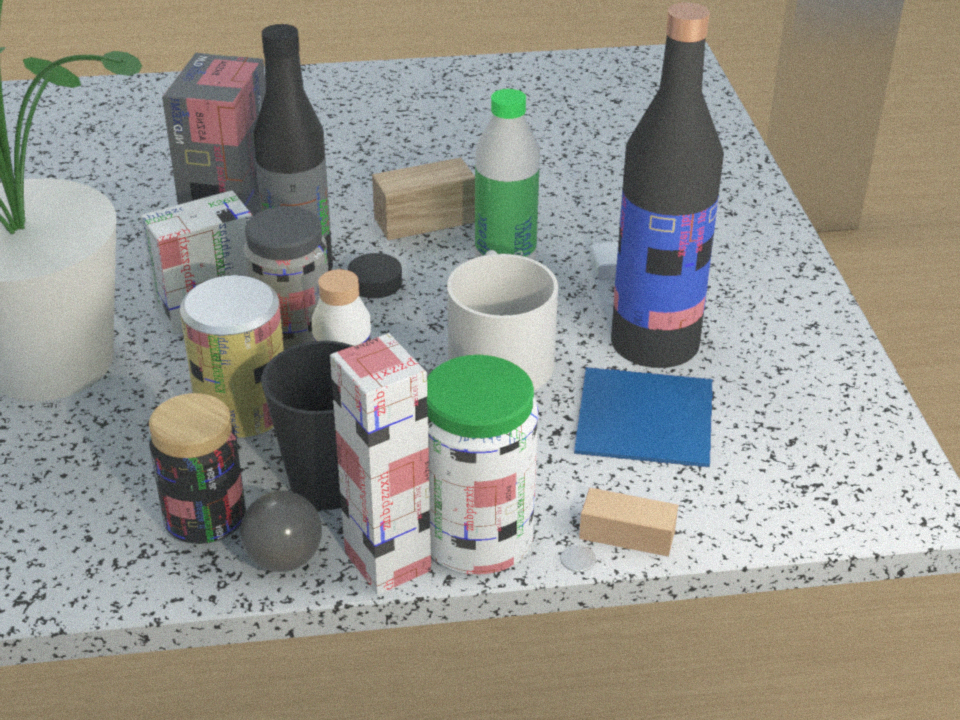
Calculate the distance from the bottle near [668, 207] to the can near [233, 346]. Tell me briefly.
Just about 34.6 cm.
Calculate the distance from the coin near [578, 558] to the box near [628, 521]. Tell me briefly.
Just about 4.5 cm.
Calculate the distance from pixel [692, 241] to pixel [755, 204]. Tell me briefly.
Just about 30.1 cm.
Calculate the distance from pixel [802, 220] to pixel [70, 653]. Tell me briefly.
Just about 78.5 cm.
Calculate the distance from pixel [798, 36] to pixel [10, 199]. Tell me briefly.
Just about 160.0 cm.
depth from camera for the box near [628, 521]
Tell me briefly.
102.0 cm, roughly.
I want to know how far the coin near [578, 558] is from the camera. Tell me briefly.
The camera is 102.6 cm from the coin near [578, 558].
